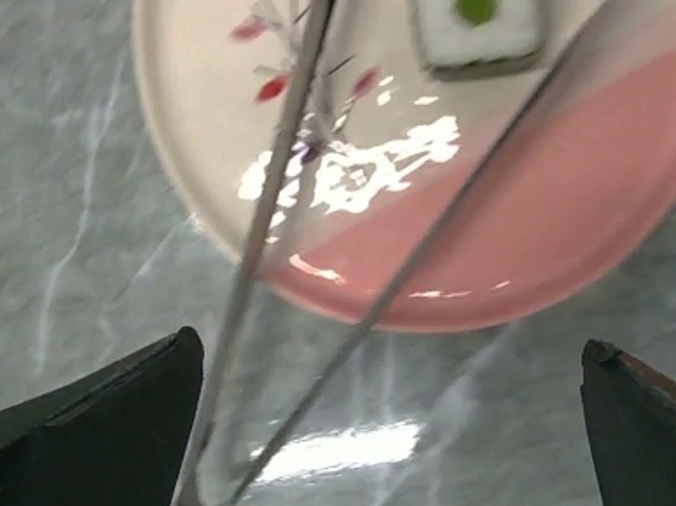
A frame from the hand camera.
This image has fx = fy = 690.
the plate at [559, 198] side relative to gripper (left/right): Right
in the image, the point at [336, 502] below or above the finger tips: Below
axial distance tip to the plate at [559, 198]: 4 inches
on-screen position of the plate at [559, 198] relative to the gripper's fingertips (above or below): Above
